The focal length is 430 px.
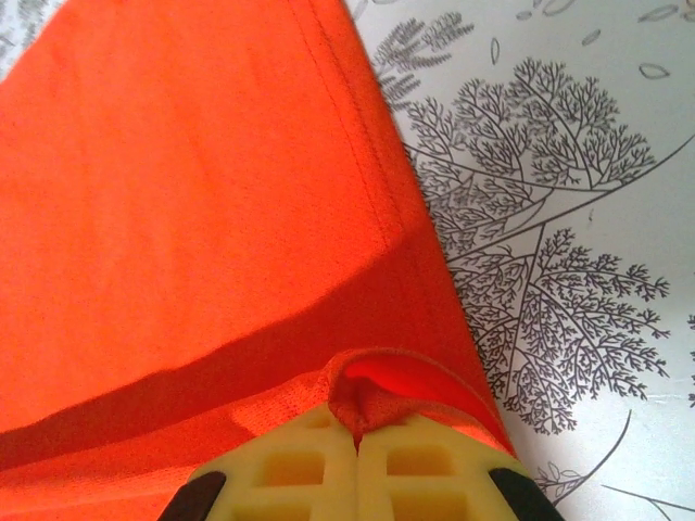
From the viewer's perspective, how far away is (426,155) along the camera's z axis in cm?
13.8

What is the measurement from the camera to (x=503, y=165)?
0.126 m

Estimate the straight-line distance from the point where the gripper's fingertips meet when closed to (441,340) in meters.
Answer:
0.050

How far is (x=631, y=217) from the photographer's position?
0.110 metres

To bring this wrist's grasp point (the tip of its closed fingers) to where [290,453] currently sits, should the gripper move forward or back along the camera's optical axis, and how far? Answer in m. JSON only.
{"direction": "back", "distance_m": 0.023}

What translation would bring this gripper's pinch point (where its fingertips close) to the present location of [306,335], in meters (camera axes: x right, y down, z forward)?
(-0.018, -0.007, 0.067)

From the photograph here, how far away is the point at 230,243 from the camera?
17.9 cm

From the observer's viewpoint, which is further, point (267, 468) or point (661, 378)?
point (661, 378)

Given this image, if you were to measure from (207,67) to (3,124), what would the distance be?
0.562 feet

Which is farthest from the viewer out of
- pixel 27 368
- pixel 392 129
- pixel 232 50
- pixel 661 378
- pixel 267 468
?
pixel 27 368

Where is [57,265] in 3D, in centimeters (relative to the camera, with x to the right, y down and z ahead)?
(-17.1, 0.3, 24.4)

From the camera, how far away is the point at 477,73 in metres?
0.129

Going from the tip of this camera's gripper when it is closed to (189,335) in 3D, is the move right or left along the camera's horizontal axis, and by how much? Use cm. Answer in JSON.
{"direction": "left", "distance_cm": 7.4}

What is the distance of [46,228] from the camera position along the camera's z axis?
0.248 m

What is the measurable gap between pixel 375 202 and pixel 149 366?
139 mm

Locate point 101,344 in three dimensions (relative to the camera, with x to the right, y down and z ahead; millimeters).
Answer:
(-132, 45, 223)

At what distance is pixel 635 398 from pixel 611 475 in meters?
0.023

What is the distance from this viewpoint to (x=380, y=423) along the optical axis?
0.079 metres

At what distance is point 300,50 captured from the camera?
15.7 centimetres

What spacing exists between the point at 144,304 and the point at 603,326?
0.630ft

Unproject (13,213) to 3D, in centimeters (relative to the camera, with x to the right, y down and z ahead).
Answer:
(-20.9, -2.9, 26.0)

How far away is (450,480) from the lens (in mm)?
61

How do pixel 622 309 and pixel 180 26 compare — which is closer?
pixel 622 309

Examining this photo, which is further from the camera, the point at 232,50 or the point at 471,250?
the point at 232,50

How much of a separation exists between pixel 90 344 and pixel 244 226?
0.126 m

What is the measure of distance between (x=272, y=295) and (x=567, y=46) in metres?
0.129

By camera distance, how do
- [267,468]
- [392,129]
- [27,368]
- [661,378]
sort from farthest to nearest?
[27,368]
[392,129]
[661,378]
[267,468]
